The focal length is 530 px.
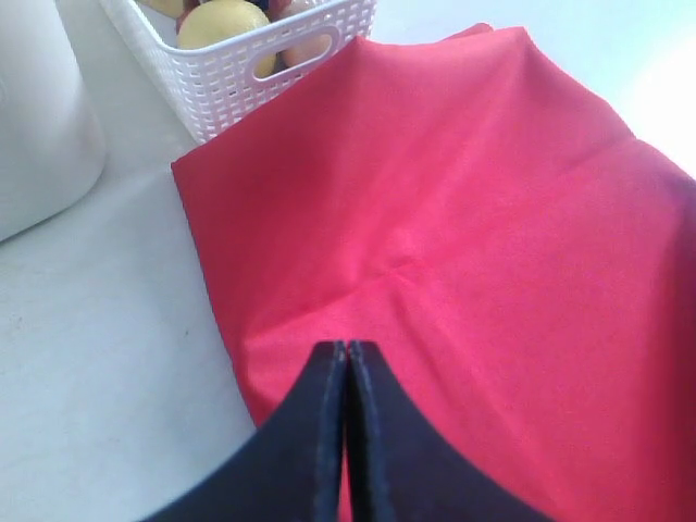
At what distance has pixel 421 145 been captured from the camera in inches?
12.51

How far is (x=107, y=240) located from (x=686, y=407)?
1.077 ft

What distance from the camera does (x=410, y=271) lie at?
30.6cm

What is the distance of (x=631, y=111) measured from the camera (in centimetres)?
40.2

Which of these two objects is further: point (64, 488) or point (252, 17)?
point (252, 17)

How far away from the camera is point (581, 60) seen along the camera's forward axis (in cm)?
42.8

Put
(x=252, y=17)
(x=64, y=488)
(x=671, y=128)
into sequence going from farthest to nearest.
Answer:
(x=671, y=128) → (x=252, y=17) → (x=64, y=488)

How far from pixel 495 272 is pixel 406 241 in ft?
0.181

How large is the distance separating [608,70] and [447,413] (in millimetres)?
310

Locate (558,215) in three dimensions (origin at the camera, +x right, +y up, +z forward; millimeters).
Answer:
(133, 13, 336)

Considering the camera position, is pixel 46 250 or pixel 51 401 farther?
pixel 46 250

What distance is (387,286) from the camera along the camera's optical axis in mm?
299

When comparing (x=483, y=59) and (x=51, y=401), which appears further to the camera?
(x=483, y=59)

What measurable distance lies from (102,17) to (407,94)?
10.37 inches

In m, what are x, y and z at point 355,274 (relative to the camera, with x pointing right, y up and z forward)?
(0.005, -0.021, 0.294)

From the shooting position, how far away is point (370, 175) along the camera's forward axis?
29.4 centimetres

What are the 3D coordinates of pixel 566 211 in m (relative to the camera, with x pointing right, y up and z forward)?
(0.138, 0.016, 0.338)

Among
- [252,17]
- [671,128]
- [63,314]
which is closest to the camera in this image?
[63,314]

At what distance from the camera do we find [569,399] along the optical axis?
0.279m

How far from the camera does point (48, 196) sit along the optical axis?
305 millimetres

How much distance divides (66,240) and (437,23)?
322mm

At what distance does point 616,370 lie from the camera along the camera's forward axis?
288 mm

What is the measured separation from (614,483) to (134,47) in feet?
1.258
